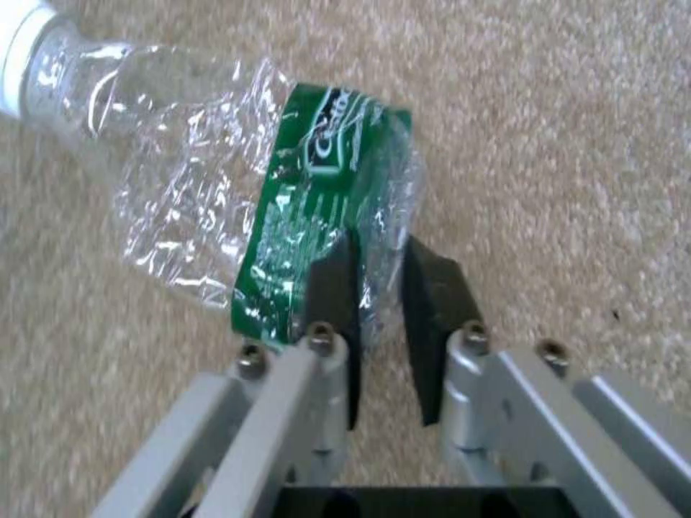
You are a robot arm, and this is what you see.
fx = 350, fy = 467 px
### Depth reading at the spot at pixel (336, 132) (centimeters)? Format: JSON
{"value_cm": 13}

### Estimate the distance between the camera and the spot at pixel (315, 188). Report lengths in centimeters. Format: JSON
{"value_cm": 13}

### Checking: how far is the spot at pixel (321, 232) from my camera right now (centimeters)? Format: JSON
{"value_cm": 13}

